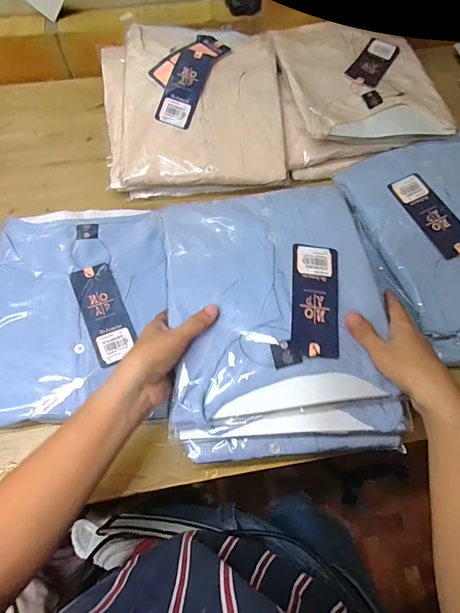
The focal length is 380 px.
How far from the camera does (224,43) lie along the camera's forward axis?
534mm

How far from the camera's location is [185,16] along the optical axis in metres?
0.577

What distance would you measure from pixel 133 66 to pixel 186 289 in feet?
1.105

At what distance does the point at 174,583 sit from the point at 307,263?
293 millimetres

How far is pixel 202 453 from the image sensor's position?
13.71 inches

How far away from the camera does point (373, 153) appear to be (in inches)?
20.14

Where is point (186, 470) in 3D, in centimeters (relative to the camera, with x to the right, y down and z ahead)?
(-4.4, 16.7, 38.4)

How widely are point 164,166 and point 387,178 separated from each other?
28.3cm

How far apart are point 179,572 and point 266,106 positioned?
0.523 meters

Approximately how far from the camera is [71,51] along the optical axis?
578 mm

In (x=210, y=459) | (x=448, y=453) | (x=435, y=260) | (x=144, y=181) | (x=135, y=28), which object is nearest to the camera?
(x=448, y=453)

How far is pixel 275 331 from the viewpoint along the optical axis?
349mm

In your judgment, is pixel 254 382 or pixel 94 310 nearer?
pixel 254 382

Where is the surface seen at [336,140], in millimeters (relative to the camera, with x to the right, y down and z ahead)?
(138, -215, 488)

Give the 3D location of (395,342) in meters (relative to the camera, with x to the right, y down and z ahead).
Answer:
(0.144, 0.031, 0.330)

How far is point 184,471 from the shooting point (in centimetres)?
38.4

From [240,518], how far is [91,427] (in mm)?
245

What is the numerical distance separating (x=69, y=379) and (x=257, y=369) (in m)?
0.195

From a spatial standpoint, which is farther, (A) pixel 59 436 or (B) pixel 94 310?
(B) pixel 94 310

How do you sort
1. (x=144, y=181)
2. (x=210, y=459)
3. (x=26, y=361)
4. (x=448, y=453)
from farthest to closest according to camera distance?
(x=144, y=181) > (x=26, y=361) > (x=210, y=459) > (x=448, y=453)

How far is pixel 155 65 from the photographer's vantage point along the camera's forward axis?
0.503 m

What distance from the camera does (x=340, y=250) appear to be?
1.285 feet

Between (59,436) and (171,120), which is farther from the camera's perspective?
(171,120)
